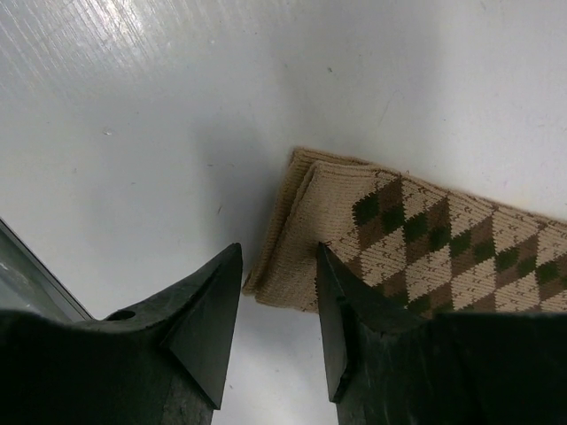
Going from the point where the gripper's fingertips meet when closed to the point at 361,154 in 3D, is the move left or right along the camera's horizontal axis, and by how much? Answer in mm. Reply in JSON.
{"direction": "right", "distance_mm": 35}

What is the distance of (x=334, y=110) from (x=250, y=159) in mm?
38

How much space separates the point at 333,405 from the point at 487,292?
0.13 meters

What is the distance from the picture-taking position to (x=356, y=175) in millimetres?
133

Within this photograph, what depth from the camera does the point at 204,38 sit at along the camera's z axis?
11.6 cm

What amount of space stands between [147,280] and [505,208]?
16.7 centimetres

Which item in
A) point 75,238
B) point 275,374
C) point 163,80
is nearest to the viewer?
point 163,80

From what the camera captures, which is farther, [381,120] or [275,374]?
[275,374]

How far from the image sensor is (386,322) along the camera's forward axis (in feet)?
0.23

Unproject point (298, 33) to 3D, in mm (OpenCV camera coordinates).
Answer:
(3, -61, 120)

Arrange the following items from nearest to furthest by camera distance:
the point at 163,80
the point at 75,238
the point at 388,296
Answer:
the point at 163,80 < the point at 75,238 < the point at 388,296

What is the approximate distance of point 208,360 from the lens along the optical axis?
92mm

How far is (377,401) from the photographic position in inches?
2.20

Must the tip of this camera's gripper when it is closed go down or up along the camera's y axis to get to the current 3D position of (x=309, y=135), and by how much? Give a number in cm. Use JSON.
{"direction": "up", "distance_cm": 4.8}

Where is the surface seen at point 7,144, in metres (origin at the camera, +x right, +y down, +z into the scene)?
(-0.100, -0.023, 0.122)

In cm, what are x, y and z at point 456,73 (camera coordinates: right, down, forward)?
(6.5, -5.4, 13.5)

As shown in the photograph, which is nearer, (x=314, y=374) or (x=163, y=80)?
(x=163, y=80)

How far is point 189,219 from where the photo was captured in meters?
0.14

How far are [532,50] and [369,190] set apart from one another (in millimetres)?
84

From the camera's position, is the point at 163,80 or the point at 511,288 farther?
the point at 511,288

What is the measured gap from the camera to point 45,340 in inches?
1.47

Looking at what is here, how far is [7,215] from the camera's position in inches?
5.23

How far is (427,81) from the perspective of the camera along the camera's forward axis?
134 millimetres

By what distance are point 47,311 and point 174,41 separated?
12.8cm

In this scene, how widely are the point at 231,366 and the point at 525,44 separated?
7.87 inches

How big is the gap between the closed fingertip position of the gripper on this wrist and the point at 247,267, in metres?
0.02

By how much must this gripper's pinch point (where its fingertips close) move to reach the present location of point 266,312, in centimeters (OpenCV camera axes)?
(-0.7, 3.3, 2.5)
